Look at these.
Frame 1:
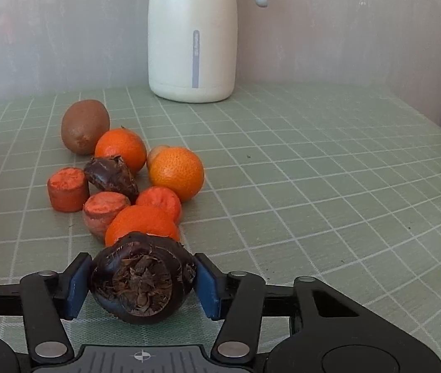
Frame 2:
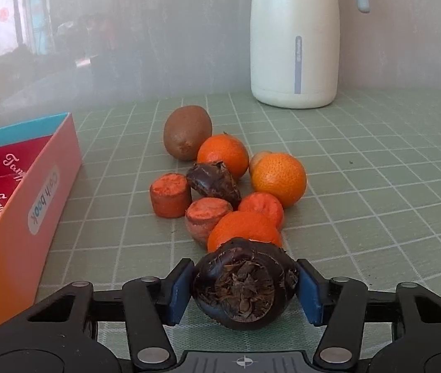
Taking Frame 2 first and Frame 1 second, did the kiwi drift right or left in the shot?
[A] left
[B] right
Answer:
A
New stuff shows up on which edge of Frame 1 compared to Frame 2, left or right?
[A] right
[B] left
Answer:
A
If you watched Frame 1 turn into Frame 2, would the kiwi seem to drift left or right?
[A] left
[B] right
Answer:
B
